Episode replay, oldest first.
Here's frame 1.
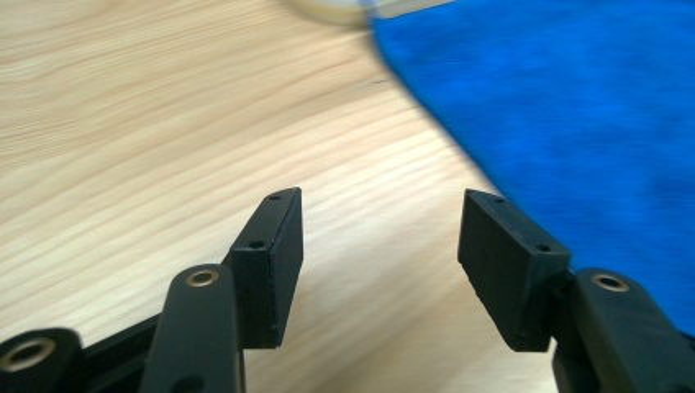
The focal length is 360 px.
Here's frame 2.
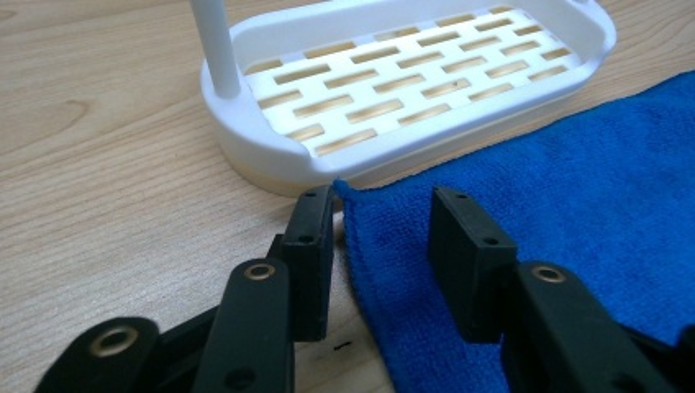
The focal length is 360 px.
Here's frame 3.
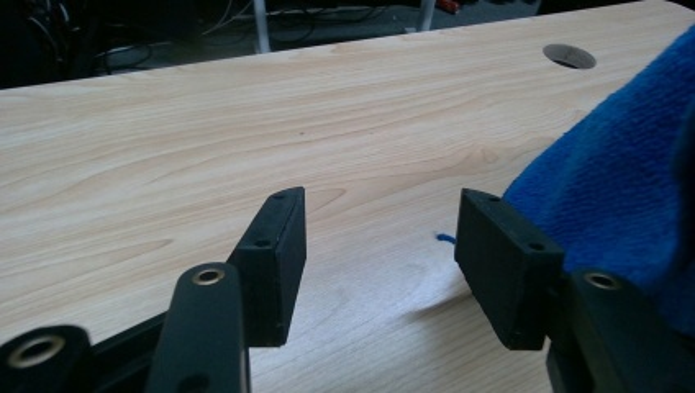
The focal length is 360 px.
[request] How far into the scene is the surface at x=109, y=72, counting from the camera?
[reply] Around 1.39 metres
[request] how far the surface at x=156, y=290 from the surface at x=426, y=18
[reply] Around 1.72 metres
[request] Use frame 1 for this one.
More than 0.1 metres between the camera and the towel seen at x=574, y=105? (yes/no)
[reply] Yes
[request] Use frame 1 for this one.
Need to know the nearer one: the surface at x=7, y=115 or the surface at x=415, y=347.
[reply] The surface at x=415, y=347
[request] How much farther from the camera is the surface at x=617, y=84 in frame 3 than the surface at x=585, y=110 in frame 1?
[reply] 0.14 metres
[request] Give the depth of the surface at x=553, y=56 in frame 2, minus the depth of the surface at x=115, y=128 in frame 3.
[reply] -0.09 metres
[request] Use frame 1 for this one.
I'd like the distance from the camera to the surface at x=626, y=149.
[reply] Around 0.17 metres
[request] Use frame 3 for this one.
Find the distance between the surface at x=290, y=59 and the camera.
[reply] Around 0.31 metres
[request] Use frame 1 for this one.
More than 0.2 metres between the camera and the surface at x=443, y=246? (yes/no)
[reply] No
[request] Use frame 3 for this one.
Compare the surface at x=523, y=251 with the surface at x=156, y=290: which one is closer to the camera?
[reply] The surface at x=523, y=251
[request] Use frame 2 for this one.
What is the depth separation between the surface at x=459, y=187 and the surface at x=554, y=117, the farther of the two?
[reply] Around 0.03 metres
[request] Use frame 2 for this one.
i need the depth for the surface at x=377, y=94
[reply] Around 0.13 metres
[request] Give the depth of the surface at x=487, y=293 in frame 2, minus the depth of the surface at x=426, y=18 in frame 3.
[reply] -1.52 metres
